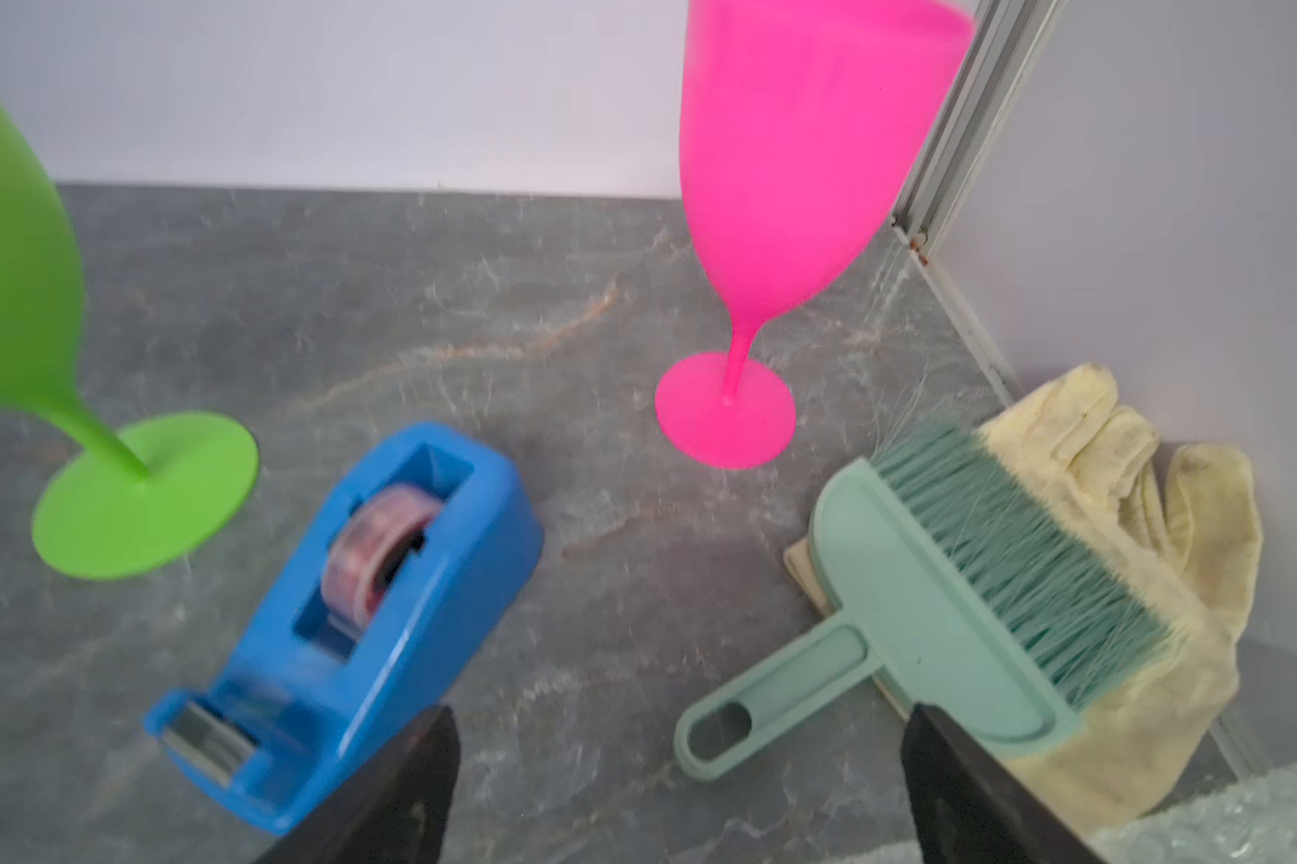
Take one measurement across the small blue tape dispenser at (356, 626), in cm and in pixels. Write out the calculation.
Actual size ≈ 6.3 cm
Edge pixels: (285, 567), (442, 696)
Apparent size = √((442 - 285)² + (696 - 567)²) = 203 px
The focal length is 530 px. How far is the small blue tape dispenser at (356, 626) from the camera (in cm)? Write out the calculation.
Depth = focal length × actual size / apparent size = 530 × 6.3 / 203 = 16.4 cm
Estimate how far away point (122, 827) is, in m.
0.16
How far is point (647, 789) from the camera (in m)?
0.17
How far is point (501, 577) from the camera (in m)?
0.19
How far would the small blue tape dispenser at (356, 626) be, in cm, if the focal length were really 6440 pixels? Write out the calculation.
Depth = focal length × actual size / apparent size = 6440 × 6.3 / 203 = 199.9 cm
